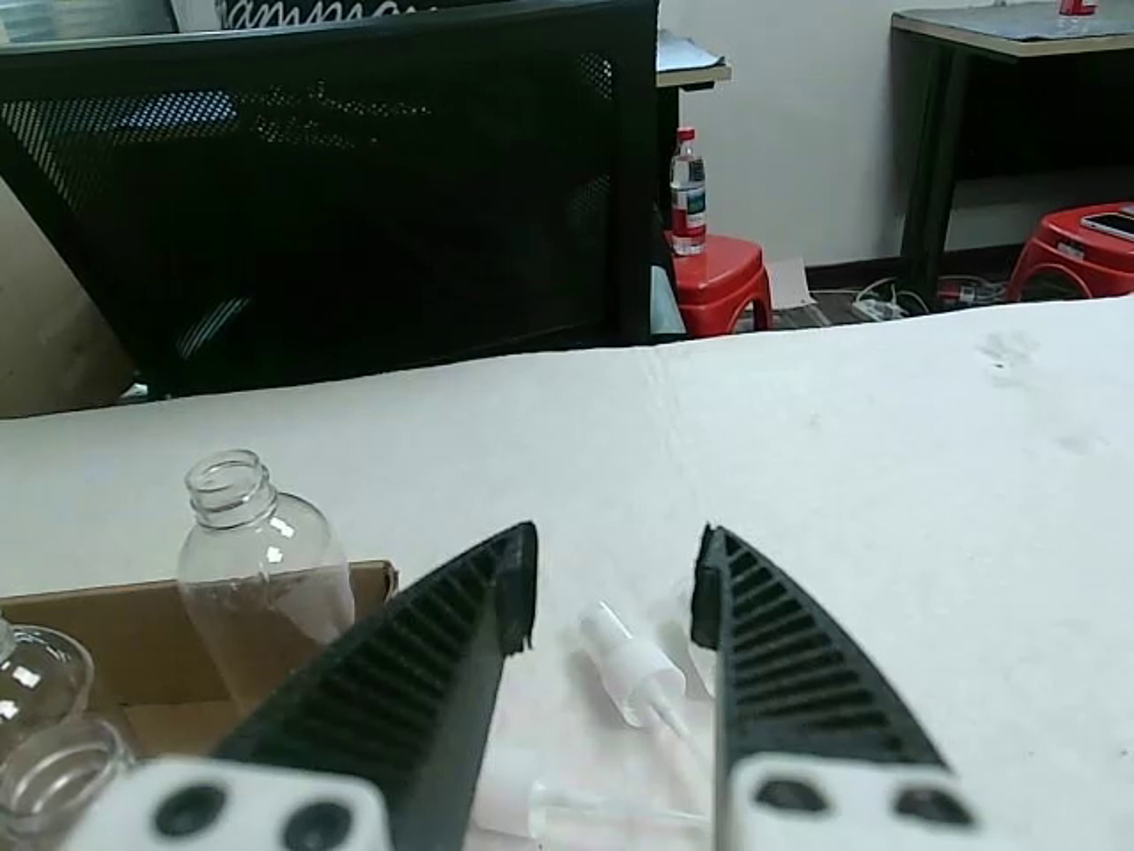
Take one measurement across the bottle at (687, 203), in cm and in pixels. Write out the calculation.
Actual size ~ 20.5 cm
Edge pixels: (686, 128), (689, 254)
Apparent size = sqrt((689 - 686)**2 + (254 - 128)**2) = 126 px
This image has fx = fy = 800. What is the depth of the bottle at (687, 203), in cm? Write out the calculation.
Distance = focal length * actual size / apparent size = 800 * 20.5 / 126 = 130.2 cm
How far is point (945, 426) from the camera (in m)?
0.37
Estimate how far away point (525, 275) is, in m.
0.59
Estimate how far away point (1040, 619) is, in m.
0.28
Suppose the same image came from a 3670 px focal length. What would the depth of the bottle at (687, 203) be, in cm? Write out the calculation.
Distance = focal length * actual size / apparent size = 3670 * 20.5 / 126 = 597.1 cm
